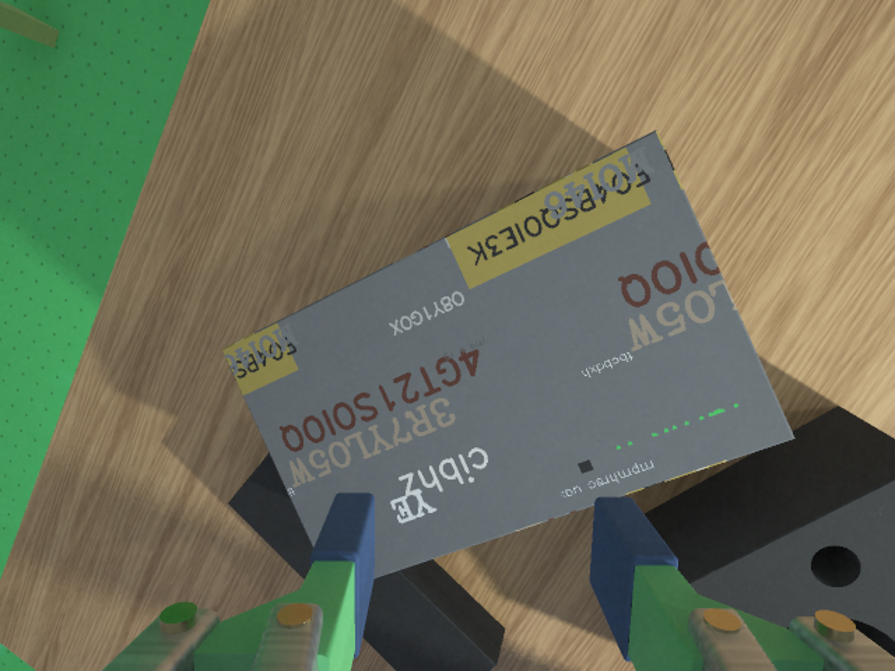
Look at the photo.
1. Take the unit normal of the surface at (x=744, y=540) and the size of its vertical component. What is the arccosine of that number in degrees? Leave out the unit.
90
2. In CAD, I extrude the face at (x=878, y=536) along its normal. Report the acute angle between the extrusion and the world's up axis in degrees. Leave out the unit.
0
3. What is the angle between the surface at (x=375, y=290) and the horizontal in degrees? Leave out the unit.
0
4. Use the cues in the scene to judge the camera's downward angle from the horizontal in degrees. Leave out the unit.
74
